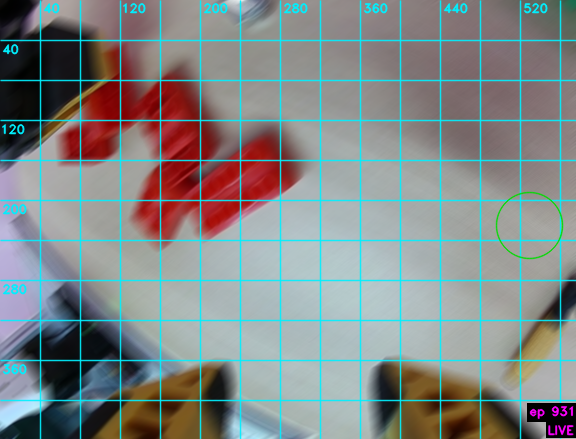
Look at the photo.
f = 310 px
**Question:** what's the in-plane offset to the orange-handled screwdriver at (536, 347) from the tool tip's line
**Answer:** 15.5 cm right and 4.8 cm down.

